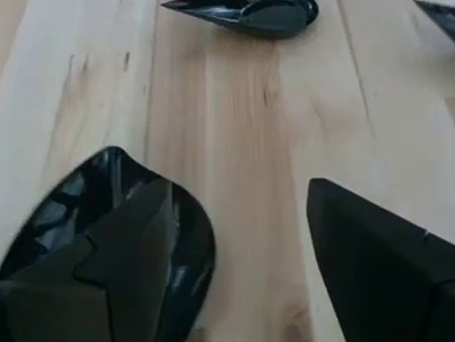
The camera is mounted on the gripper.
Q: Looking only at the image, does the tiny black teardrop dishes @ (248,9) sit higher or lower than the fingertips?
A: In the image, the tiny black teardrop dishes @ (248,9) appears higher than the fingertips.
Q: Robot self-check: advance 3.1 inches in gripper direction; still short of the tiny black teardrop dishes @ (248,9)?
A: yes
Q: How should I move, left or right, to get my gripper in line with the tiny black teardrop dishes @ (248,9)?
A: I'm going with right.
